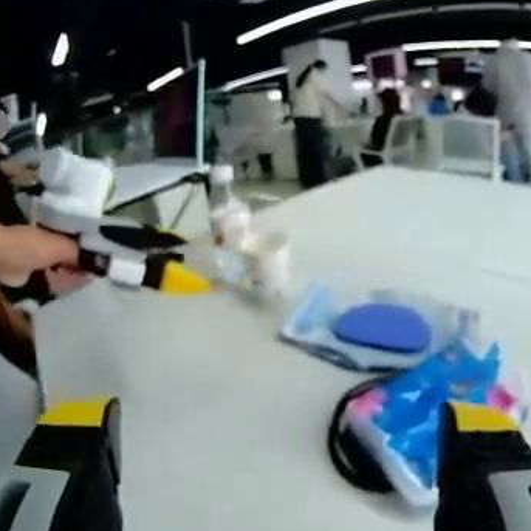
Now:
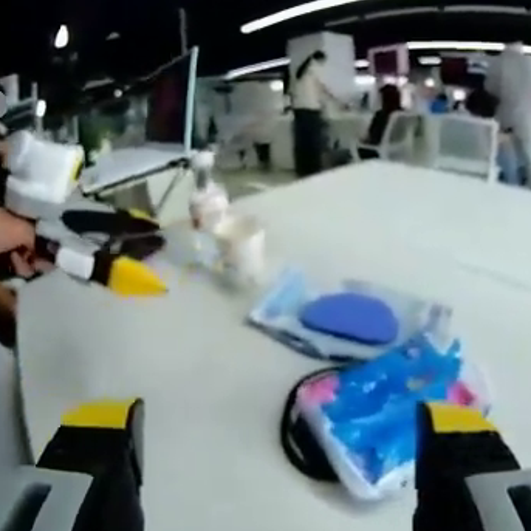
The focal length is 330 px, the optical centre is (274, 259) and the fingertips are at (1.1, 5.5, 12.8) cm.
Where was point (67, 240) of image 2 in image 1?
[115, 252]
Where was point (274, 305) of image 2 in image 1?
[305, 319]
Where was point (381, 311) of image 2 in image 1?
[412, 319]
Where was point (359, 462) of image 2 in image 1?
[415, 470]
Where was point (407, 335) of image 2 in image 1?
[443, 341]
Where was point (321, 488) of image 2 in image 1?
[371, 498]
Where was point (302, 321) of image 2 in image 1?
[335, 333]
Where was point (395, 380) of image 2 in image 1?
[438, 387]
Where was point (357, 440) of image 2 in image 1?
[408, 449]
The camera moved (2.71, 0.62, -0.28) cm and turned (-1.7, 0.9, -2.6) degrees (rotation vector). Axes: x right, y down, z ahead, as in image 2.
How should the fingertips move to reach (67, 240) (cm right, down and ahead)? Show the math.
Same point in image 1: (115, 252)
Lens distortion: too large to triangulate
Depth ≈ 24.1 cm
Right of the camera ≈ -17.7 cm
Down from the camera ≈ -1.6 cm
From the fingertips = (right, down, depth) − fingertips = (-17.7, -1.6, 24.1) − (1.1, 5.5, 12.8) = (-18.8, -7.1, 11.3) cm
Between the fingers? no
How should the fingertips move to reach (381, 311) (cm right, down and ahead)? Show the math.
Same point in image 1: (412, 319)
Lens distortion: too large to triangulate
Depth ≈ 34.7 cm
Right of the camera ≈ 11.8 cm
Down from the camera ≈ 5.8 cm
From the fingertips = (right, down, depth) − fingertips = (11.8, 5.8, 34.7) − (1.1, 5.5, 12.8) = (10.7, 0.3, 21.9) cm
Between the fingers? no
